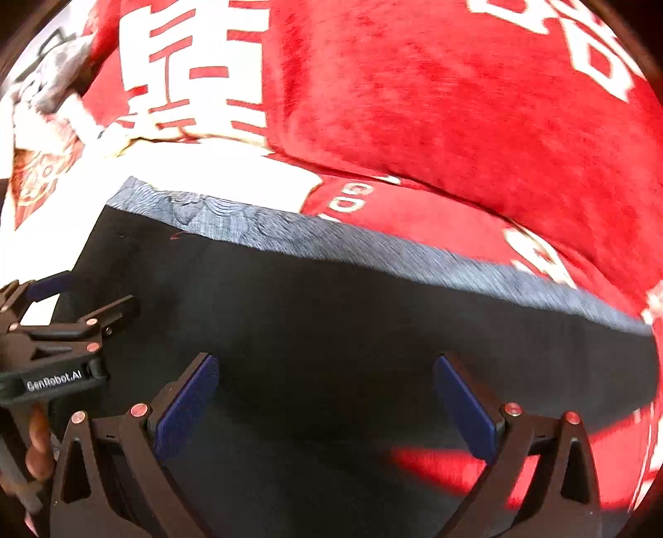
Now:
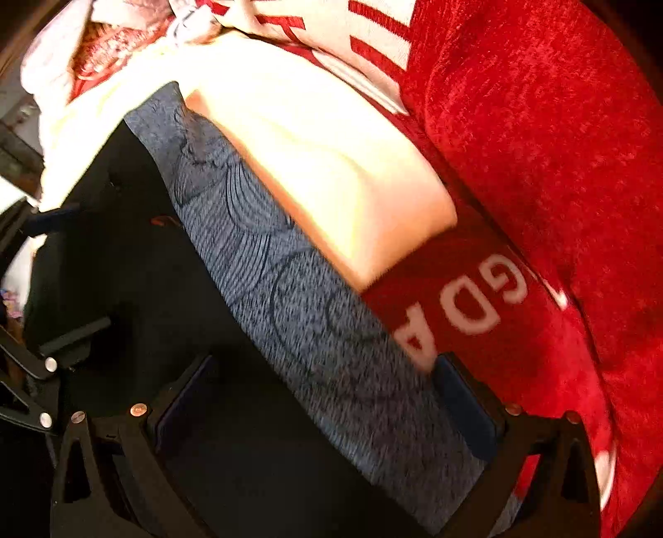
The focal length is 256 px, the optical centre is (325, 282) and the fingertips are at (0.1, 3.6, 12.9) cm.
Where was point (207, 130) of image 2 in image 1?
[175, 193]
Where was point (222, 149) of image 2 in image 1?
[194, 195]
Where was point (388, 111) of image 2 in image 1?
[263, 155]
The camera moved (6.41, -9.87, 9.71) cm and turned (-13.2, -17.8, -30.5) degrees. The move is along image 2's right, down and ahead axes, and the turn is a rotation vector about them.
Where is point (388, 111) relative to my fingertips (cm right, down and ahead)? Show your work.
Same point in image 1: (263, 155)
Lens distortion: too large to triangulate
Estimated depth ~ 14.1 cm
Right of the camera ~ 4.2 cm
Down from the camera ~ -11.6 cm
Offset = (right, down, depth) - fingertips = (4.2, -11.6, 14.1) - (0.1, 3.6, 12.9) = (4.1, -15.2, 1.2) cm
If I closed now, would that point be between the fingertips? no
